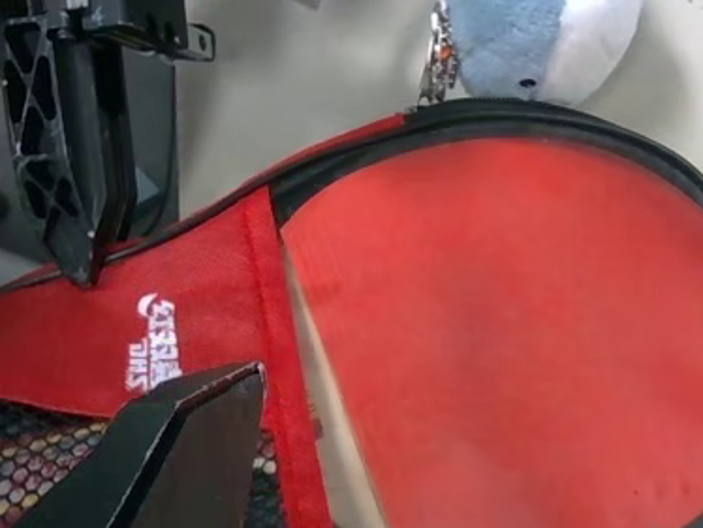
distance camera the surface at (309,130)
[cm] 28.4 centimetres
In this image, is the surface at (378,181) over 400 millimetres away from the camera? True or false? False
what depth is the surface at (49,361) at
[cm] 21.3 centimetres
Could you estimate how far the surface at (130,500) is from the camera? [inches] 2.6 inches
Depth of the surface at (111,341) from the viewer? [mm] 219 millimetres
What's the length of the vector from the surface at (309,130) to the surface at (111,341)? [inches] 4.3 inches
